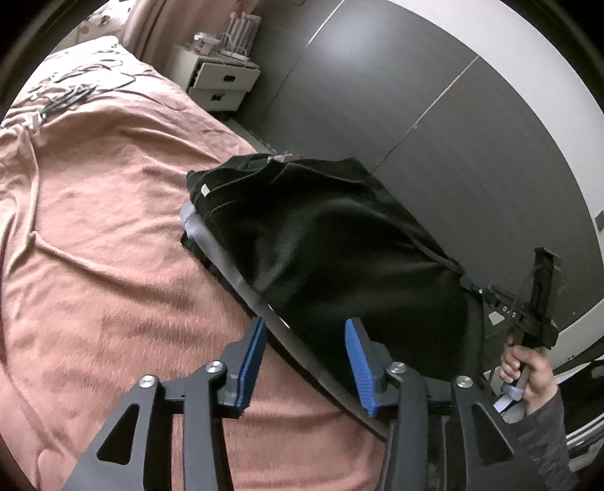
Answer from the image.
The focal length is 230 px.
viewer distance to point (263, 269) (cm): 16.5
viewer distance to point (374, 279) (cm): 20.4
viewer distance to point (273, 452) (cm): 14.7
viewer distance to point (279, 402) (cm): 17.7
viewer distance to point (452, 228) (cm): 92.1
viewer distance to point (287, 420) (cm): 17.0
